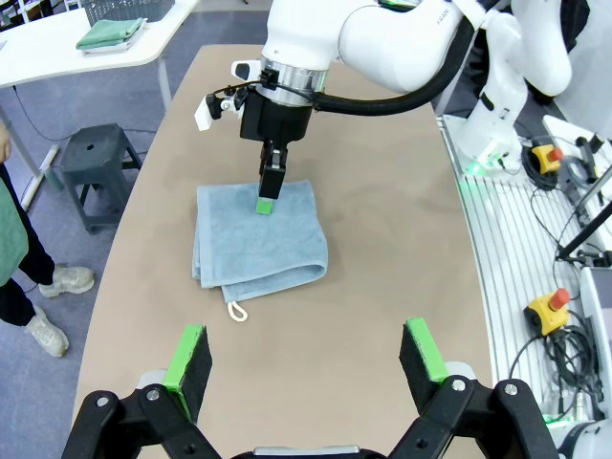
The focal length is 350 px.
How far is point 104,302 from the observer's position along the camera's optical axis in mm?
450

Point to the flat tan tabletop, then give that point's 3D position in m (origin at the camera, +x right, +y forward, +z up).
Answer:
(382,240), at (0.125, 0.547, -0.007)

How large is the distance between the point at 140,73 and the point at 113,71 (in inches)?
10.59

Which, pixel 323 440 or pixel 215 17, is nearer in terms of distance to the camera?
pixel 323 440

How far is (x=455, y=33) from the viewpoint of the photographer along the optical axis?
0.31 metres

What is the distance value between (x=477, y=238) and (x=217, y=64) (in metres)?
0.76

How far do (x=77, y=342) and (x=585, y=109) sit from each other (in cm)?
385.0

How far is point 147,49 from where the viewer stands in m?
0.83

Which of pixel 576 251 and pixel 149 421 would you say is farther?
pixel 576 251

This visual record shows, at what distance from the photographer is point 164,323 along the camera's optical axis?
44.5 centimetres

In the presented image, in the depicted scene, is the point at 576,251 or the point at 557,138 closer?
the point at 576,251

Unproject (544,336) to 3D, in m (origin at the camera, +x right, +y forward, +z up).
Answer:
(0.530, 0.617, -0.222)

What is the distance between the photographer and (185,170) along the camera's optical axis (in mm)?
590

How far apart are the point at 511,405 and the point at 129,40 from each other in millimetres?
1127

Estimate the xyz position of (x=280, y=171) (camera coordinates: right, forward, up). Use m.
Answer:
(-0.032, 0.448, 0.084)

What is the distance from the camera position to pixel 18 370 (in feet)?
3.56

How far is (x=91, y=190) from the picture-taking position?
5.237 feet

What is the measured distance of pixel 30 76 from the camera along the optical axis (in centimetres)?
76.5
